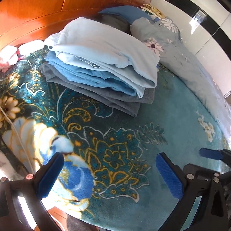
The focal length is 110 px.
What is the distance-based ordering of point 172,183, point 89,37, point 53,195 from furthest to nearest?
point 89,37
point 53,195
point 172,183

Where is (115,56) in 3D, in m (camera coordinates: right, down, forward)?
(0.000, -0.103, 0.170)

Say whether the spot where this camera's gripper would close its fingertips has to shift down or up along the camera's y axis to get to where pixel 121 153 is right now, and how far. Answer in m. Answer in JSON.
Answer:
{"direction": "down", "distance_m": 0.037}

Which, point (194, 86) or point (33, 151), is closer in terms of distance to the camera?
point (33, 151)

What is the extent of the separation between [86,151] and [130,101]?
141 mm

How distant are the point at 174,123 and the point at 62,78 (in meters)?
0.349

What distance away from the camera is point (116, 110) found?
0.261 meters

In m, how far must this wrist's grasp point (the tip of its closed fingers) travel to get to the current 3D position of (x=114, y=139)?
0.097

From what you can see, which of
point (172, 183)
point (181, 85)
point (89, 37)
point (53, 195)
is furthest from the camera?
point (181, 85)

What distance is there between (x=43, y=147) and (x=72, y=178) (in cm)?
7.6

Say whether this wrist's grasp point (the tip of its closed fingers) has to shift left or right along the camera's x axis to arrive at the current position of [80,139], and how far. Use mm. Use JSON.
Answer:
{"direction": "left", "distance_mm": 59}

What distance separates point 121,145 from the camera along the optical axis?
22.3 centimetres

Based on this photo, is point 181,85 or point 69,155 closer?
point 69,155

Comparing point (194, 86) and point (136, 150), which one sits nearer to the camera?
point (136, 150)

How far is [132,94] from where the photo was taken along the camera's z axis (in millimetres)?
211

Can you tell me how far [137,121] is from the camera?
26.8 centimetres

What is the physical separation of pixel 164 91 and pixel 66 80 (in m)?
0.338

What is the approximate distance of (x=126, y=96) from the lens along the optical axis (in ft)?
0.767

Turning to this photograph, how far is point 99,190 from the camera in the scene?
163mm

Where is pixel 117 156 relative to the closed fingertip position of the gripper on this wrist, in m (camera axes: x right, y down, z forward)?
(0.011, 0.040, 0.079)

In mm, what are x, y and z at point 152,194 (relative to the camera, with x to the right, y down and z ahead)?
(89, 178, 191)

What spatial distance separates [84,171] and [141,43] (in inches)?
12.87

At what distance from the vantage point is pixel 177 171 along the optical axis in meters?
0.071

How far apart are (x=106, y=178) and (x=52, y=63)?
10.02 inches

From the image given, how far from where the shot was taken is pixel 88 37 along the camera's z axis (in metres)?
0.192

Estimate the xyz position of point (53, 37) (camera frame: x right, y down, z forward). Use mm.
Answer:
(-125, -165, 155)

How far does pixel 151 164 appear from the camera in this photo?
8.86 inches
